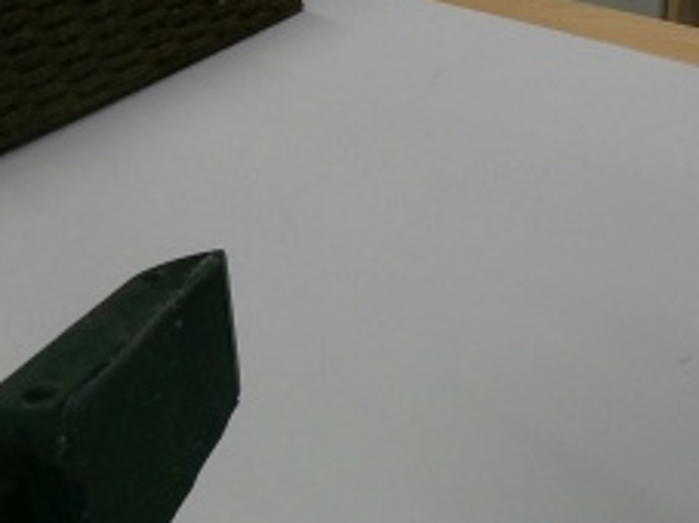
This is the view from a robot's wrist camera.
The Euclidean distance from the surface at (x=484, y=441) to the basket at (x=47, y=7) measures 370 mm.
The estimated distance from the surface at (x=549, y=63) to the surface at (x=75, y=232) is 300 mm.
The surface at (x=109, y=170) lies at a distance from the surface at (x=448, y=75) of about 216 mm.
